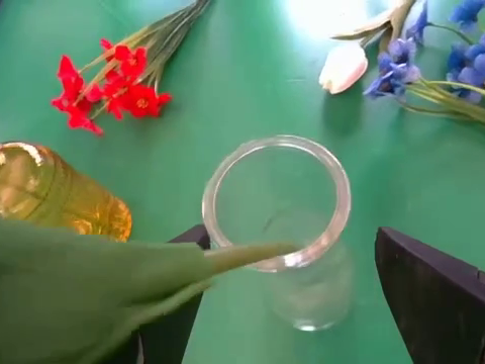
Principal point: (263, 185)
Prompt: Please report the offset of the yellow vase from the fingertips as a signed x, y, z triple in cm along the camera axes x forward, y left, z up.
Response: 8.3, 15.9, 2.2

Prompt: From the spot where the gripper fingertips meet, where is the white flower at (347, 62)? I want three numbers in cm, along the camera axes x forward, y left, z up.
Response: 18.5, -6.5, 13.0

